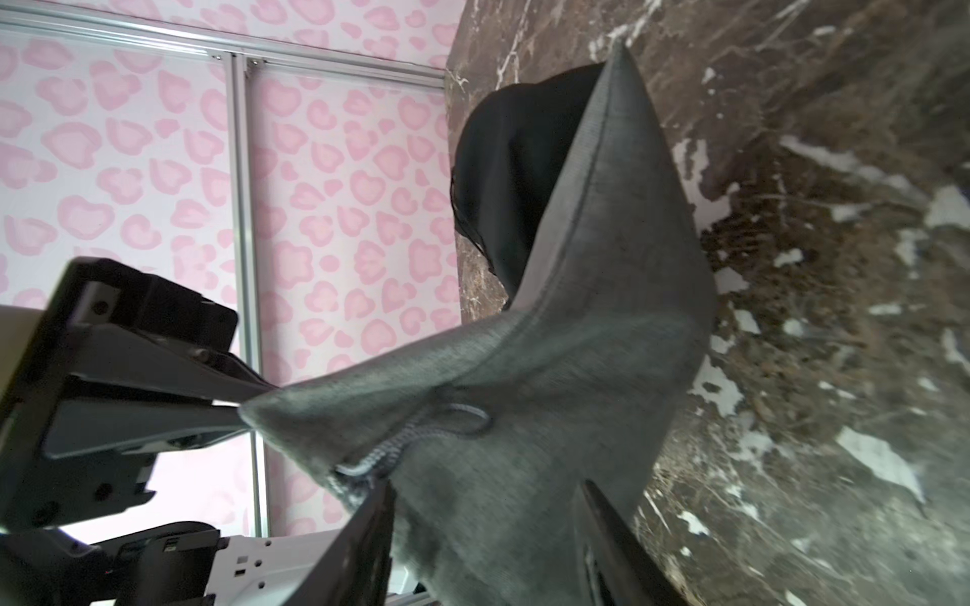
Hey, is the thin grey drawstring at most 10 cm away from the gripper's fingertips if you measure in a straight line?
Yes.
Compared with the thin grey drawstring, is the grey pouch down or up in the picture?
up
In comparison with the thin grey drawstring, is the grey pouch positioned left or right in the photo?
right
